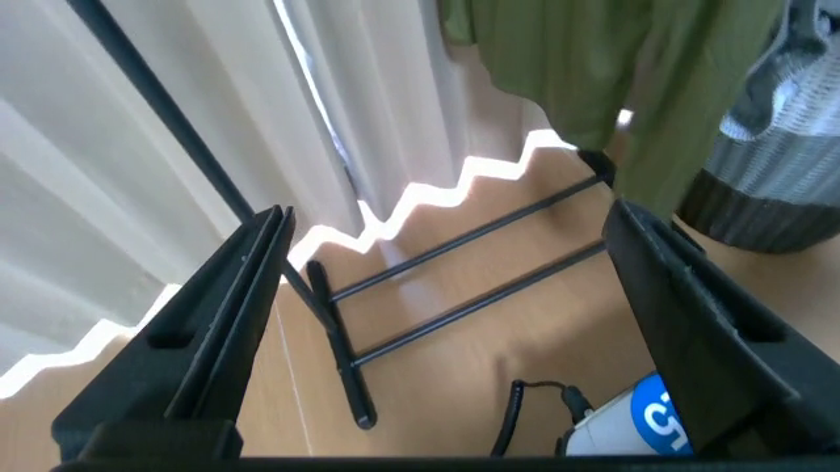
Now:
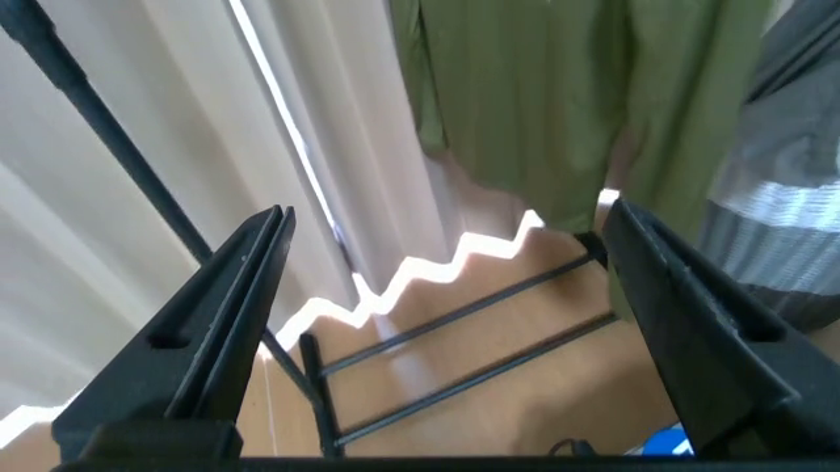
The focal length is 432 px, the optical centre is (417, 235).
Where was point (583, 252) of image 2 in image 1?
[591, 174]
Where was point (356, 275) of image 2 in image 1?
[361, 202]
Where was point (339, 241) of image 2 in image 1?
[343, 164]
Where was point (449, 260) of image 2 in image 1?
[454, 184]
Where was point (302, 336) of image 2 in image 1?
[309, 263]
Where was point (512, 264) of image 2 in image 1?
[518, 185]
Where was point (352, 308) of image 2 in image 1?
[357, 235]
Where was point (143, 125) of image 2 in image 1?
[127, 30]
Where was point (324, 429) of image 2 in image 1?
[340, 351]
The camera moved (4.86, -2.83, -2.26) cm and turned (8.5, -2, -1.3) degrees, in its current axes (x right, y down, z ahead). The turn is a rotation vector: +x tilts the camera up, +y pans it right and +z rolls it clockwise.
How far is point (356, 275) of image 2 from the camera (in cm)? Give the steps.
In image 1: (361, 202)
Lens distortion: small
Corrected for the turn = (361, 202) rotated by (-8.5, 2, 1.3) degrees = (376, 265)
Shift in x = 376 - 356 = 20 px
Pixels from centre = 376 - 417 = -41 px
Depth = (focal length × move right - pixels from centre × move ahead) / shift = (432 × 4.86 - (-41) × (-2.26)) / 20 = (2099.52 - 92.66) / 20 = 2006.86 / 20 = 100.3 cm
